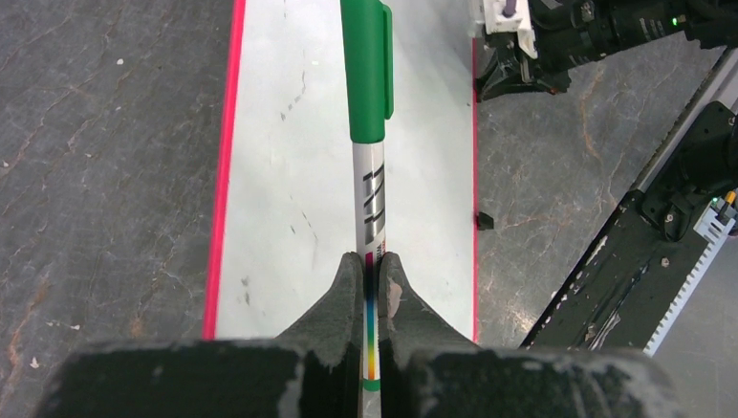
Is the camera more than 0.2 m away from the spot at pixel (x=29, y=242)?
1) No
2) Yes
2) Yes
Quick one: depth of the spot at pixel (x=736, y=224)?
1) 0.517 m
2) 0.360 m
1) 0.517 m
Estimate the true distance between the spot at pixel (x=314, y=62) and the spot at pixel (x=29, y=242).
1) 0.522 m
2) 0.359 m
2) 0.359 m
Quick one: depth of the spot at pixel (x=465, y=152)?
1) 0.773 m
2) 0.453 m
2) 0.453 m
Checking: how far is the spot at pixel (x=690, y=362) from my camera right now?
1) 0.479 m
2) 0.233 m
1) 0.479 m
